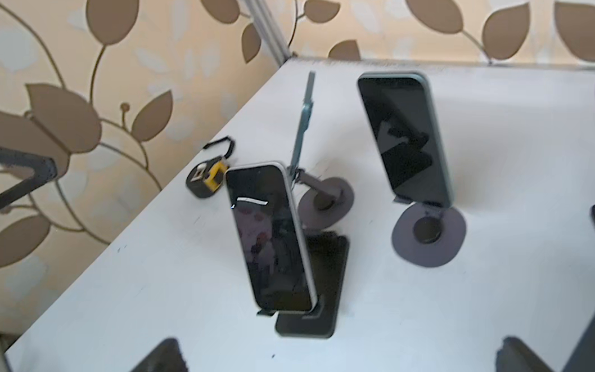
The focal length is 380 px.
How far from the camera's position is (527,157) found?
1.403 ft

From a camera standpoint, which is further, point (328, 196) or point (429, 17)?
point (429, 17)

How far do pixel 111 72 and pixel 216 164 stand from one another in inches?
10.12

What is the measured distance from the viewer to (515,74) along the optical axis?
0.52 metres

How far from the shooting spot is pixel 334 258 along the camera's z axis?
18.34 inches

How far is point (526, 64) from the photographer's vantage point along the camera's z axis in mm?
544

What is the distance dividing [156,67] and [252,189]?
1.637 feet

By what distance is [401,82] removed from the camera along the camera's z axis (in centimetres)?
30.5

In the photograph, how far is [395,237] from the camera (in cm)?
44.8

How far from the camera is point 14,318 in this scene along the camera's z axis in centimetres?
72.1

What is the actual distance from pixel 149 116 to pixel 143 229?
217mm

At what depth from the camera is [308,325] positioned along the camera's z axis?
428 mm

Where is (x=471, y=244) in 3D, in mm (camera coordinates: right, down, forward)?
(190, 59, 398)

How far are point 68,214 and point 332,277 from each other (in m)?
0.53

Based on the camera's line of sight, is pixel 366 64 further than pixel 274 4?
No

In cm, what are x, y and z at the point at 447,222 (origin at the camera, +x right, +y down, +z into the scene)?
(17.6, 3.8, 42.5)

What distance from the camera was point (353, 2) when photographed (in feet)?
2.24

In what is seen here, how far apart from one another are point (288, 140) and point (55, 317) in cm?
44.0

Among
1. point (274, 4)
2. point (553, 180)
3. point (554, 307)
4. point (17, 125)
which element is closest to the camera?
point (554, 307)

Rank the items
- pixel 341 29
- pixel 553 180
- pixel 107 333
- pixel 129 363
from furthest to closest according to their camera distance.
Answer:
pixel 341 29, pixel 107 333, pixel 129 363, pixel 553 180

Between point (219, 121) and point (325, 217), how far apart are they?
0.46m

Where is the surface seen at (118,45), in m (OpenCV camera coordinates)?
(-0.321, -0.243, 0.710)
